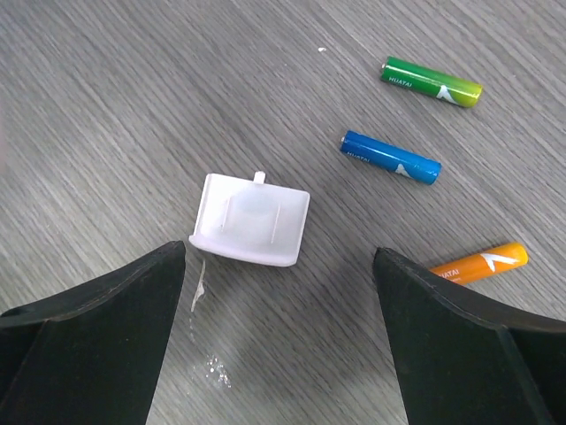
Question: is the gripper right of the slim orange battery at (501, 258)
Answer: Nope.

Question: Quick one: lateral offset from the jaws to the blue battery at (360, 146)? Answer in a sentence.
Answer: Measured left/right from the fingertips, the blue battery at (360, 146) sits 3.5 cm to the right.

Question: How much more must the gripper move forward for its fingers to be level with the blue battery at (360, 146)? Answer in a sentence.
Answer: Measured along the approach axis, the fingertips are short of the blue battery at (360, 146) by 3.5 cm.

